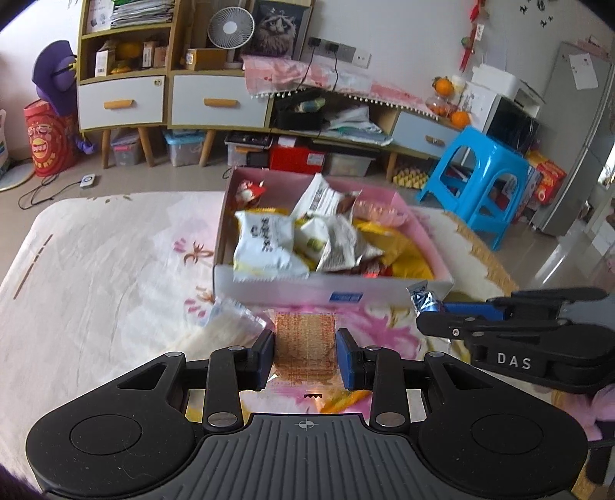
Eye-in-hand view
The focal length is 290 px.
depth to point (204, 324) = 0.224 m.
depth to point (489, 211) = 1.169 m.
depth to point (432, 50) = 1.070 m.
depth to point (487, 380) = 0.071 m.
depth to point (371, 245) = 0.296 m.
